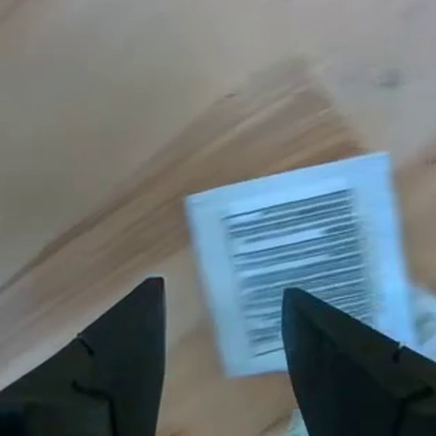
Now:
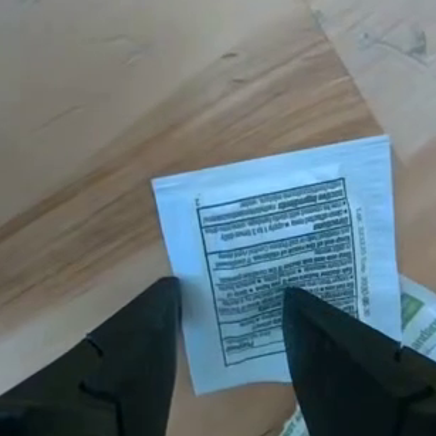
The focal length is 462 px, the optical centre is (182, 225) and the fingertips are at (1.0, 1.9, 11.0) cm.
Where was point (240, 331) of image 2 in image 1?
[265, 325]
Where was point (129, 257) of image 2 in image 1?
[169, 258]
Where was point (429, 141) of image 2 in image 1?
[411, 158]
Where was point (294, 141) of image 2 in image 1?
[292, 162]
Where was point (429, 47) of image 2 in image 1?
[401, 81]
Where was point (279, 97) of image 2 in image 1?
[277, 126]
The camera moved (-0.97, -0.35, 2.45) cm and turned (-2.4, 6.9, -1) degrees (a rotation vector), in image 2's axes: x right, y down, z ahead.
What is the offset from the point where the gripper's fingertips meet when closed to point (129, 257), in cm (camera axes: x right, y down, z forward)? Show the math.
Same point in image 1: (169, 258)
Lens distortion: small
Corrected for the turn = (169, 258) rotated by (2.4, -6.9, 1) degrees = (113, 238)
Shift in y = 238 − 257 = -19 px
Pixels from centre = 238 − 225 = 13 px
Depth = (focal length × move down − pixels from centre × move ahead) / shift = (462 × (-0.35) − 13 × 2.45) / (-19) = (-161.7 − 31.85) / (-19) = -193.55 / (-19) = 10.2 cm
Right of the camera = (x − centre x) × depth / focal length = (129 − 182) × 10.2 / 462 = -1.2 cm
Down from the camera = (y − centre y) × depth / focal length = (257 − 225) × 10.2 / 462 = 0.7 cm
From the fingertips = (right, down, depth) − fingertips = (-1.2, 0.7, 10.2) − (1.0, 1.9, 11.0) = (-2.2, -1.2, -0.8) cm
Would the fingertips close on that exact spot? maybe
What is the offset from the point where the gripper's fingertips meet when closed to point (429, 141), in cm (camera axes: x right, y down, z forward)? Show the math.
Same point in image 1: (411, 158)
Lens distortion: small
Corrected for the turn = (411, 158) rotated by (2.4, -6.9, 1) degrees = (348, 145)
Shift in x = 348 − 429 = -81 px
Pixels from centre = 348 − 182 = 166 px
Depth = (focal length × move right − pixels from centre × move ahead) / shift = (462 × (-0.97) − 166 × 2.45) / (-81) = (-448.14 − 406.7) / (-81) = -854.84 / (-81) = 10.6 cm
Right of the camera = (x − centre x) × depth / focal length = (429 − 182) × 10.6 / 462 = 5.7 cm
Down from the camera = (y − centre y) × depth / focal length = (141 − 225) × 10.6 / 462 = -1.9 cm
From the fingertips = (right, down, depth) − fingertips = (5.7, -1.9, 10.6) − (1.0, 1.9, 11.0) = (4.7, -3.8, -0.4) cm
Would the fingertips close on that exact spot? no
